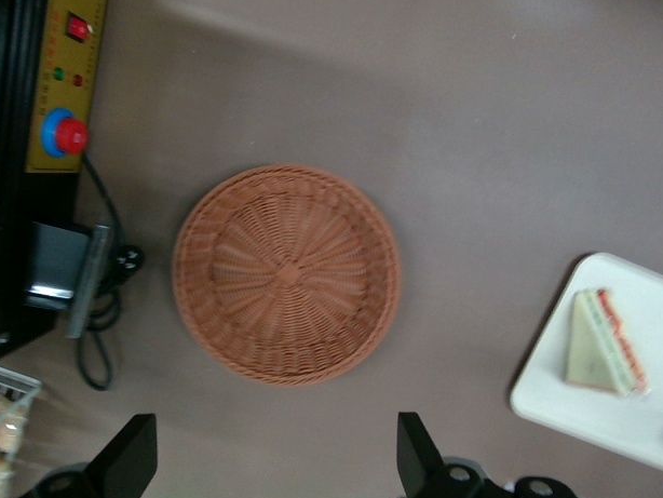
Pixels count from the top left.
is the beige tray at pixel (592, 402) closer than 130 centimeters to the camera Yep
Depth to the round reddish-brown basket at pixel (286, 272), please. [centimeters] 56.4 centimeters from the camera.
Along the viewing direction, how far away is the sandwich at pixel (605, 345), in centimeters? I'd estimate 53.6 centimeters.
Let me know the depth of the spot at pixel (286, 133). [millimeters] About 553 millimeters from the camera.
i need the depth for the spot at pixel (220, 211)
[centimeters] Depth: 54.0 centimeters.
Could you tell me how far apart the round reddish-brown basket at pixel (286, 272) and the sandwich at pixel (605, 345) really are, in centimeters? That's roughly 42.7 centimeters.
